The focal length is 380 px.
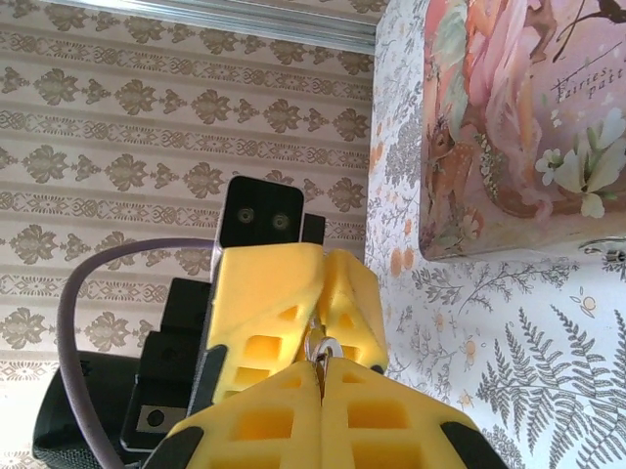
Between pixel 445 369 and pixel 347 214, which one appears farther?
pixel 347 214

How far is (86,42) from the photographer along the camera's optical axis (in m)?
0.69

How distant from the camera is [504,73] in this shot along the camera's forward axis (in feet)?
0.55

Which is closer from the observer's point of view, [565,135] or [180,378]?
[565,135]

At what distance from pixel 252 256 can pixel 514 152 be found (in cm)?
11.8

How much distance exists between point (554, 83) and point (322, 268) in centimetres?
11.3

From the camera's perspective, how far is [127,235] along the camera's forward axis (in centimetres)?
67.8

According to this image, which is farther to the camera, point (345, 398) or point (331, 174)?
point (331, 174)

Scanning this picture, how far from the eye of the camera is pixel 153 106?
2.304ft

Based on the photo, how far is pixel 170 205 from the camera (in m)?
0.69

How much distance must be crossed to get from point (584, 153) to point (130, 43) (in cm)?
79.6

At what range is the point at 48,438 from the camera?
0.606ft

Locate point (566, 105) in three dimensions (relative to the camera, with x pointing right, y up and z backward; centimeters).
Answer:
(8.8, 4.5, -13.2)

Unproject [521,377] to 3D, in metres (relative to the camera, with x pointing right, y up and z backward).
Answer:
(0.141, -0.098, -0.258)

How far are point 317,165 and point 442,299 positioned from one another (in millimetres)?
435

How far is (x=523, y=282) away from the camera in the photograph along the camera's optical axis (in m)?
0.26

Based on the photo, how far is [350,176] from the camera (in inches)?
29.53

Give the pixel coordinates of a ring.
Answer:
[327, 348]
